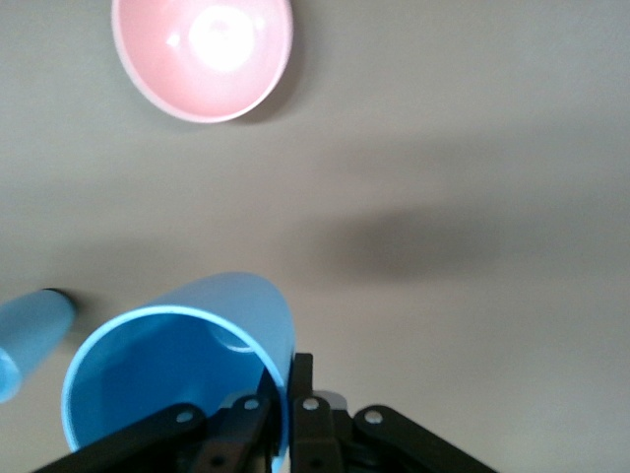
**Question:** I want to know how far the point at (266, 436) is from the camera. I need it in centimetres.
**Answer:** Maybe 11 cm.

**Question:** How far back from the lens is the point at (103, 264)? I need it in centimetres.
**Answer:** 42 cm, roughly.

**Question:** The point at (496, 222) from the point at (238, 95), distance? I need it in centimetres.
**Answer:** It's about 28 cm.

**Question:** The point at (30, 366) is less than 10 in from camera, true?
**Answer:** No.

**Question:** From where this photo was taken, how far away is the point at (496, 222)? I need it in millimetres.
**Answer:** 391 mm.

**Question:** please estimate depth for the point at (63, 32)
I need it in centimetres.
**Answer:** About 34 cm.

